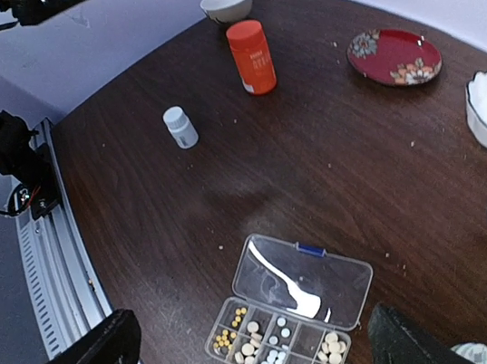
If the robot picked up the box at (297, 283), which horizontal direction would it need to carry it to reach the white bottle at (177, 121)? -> left
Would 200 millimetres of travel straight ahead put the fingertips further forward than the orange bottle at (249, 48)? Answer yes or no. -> no
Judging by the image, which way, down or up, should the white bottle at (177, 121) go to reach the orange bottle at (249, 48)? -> up
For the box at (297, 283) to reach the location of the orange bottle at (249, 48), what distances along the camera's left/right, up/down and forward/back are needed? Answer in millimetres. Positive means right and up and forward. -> -48, 279, 116
